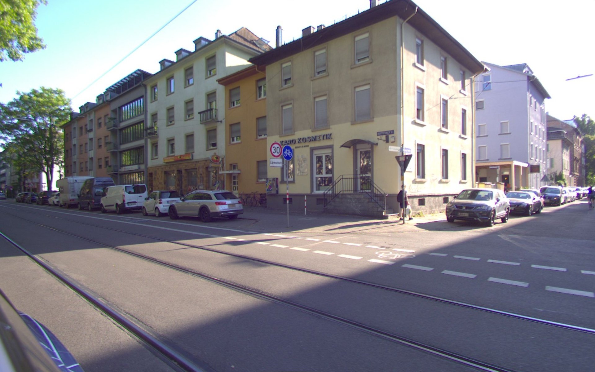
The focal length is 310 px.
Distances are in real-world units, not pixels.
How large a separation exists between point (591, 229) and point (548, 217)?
19.5 ft

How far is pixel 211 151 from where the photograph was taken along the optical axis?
26.6 metres

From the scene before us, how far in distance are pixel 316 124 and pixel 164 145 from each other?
2020cm

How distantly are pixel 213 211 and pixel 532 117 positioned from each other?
40.7 meters

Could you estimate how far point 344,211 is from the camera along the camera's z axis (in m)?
15.5

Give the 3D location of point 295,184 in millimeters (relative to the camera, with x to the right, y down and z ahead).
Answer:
(166, -29, 19114)

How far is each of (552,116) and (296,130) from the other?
8298 cm

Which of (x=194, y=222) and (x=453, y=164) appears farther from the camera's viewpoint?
(x=453, y=164)

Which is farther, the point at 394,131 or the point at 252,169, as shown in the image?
the point at 252,169

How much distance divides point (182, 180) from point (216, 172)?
18.3 ft

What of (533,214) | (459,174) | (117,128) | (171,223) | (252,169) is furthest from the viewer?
(117,128)

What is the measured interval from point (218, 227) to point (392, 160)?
28.6 ft

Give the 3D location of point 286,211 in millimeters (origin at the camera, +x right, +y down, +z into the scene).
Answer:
(-381, 1474, 17489)

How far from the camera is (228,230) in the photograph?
11533mm

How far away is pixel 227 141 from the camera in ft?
81.7

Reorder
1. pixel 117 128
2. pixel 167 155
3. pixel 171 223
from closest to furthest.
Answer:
pixel 171 223 → pixel 167 155 → pixel 117 128

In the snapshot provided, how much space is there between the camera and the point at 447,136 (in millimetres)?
19038

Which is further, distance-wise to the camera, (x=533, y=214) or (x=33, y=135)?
(x=33, y=135)

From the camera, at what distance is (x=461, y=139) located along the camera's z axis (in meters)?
20.8

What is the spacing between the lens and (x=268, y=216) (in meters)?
15.4

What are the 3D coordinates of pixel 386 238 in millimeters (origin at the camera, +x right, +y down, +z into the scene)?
(2794, 1550, 9235)

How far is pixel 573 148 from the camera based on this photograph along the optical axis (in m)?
71.1

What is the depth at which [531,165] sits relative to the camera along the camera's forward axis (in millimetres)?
35126
